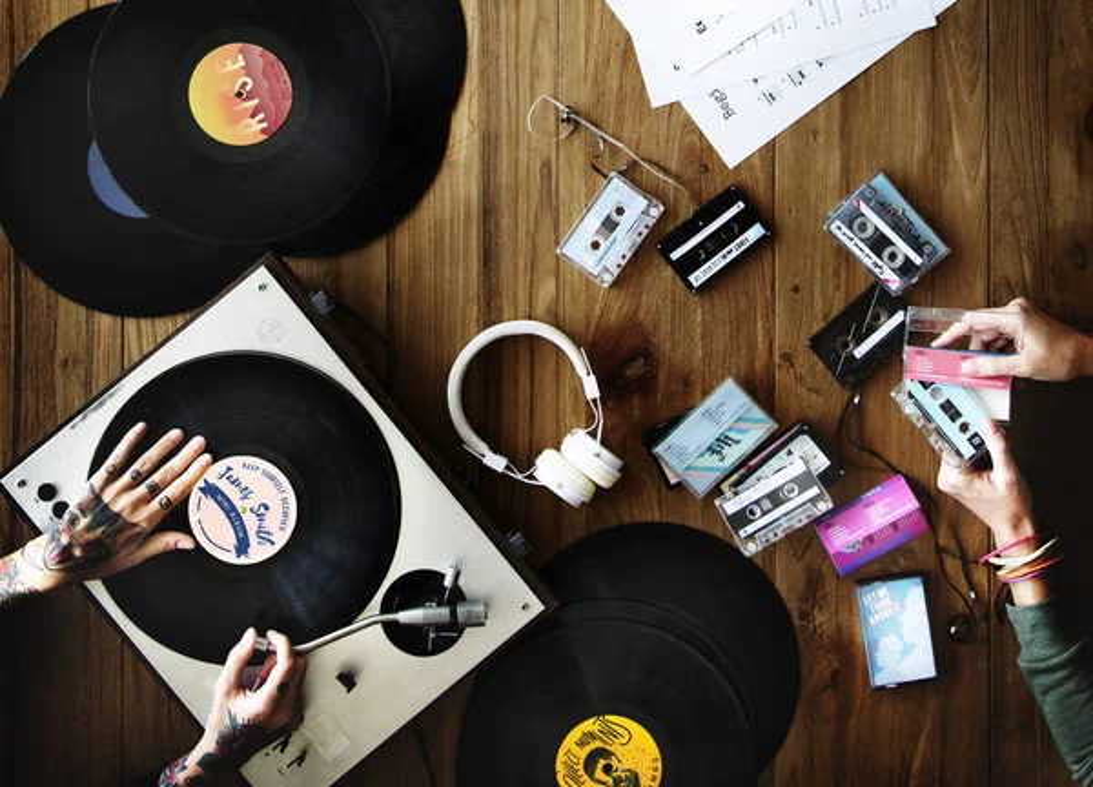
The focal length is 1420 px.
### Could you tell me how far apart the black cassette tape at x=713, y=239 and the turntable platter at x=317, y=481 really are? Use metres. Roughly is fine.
0.5 m

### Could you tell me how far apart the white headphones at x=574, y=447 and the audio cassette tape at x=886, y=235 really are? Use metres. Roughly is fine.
0.4 m

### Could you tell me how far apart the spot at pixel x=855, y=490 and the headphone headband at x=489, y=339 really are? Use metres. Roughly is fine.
0.4 m

